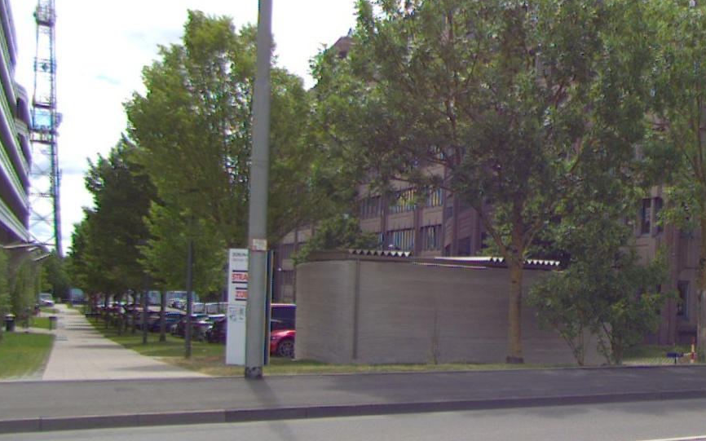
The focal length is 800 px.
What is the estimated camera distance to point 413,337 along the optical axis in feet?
59.8

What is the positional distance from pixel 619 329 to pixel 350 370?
6.99 metres

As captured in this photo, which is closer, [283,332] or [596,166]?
[596,166]

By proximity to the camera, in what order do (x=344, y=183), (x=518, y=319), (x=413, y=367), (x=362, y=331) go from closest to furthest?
1. (x=413, y=367)
2. (x=344, y=183)
3. (x=362, y=331)
4. (x=518, y=319)

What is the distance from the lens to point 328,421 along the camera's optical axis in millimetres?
9801

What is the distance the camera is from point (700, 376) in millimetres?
13583

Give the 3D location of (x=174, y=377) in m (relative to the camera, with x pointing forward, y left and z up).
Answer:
(12.53, 2.61, -2.27)

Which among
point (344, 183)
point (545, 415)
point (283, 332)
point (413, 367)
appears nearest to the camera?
point (545, 415)

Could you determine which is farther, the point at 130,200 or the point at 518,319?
the point at 130,200

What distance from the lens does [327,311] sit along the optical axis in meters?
18.8

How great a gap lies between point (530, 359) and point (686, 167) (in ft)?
18.7

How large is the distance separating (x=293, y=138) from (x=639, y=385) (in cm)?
965

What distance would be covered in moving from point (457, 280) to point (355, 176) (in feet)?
11.0

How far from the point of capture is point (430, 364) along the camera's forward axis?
14.6 meters

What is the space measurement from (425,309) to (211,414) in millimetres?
8768

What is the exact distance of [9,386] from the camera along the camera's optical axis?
1158 cm

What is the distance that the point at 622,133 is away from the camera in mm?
15276

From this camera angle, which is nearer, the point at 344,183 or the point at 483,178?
the point at 483,178

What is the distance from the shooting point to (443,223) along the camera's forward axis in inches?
1984

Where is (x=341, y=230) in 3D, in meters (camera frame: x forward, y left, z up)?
(61.81, 0.66, -0.73)

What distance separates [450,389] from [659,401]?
319cm

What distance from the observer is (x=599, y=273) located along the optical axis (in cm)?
1663

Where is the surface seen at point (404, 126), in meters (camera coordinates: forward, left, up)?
(14.24, -0.93, 1.56)
